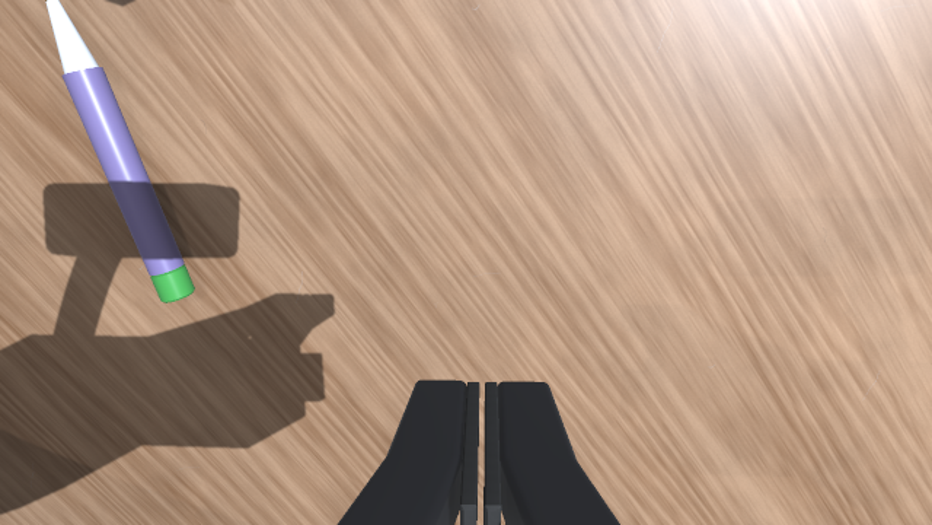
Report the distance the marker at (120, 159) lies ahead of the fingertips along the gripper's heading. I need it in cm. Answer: About 14.8cm along the axis.
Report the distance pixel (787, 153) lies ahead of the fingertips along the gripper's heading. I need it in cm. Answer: About 15.7cm along the axis.
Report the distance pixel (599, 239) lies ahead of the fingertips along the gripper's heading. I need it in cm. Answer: About 15.9cm along the axis.
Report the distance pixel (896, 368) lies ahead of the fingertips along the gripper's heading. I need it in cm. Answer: About 15.8cm along the axis.
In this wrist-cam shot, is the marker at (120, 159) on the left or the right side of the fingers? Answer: Left.
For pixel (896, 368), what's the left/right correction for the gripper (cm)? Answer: Something like 18.9cm to the right.
